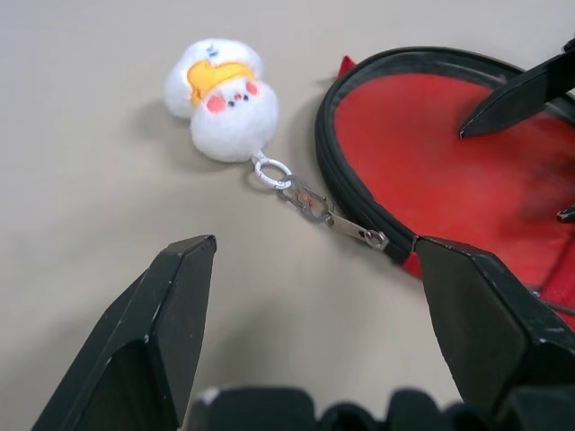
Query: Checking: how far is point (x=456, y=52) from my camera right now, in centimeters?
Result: About 23.8 centimeters
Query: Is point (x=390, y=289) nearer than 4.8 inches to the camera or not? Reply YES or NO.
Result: NO
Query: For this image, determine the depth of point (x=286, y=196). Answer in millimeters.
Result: About 178 millimeters
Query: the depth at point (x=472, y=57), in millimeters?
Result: About 238 millimeters
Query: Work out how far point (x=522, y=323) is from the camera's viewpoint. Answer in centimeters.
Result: About 6.1 centimeters
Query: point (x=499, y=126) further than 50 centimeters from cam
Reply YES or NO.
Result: NO
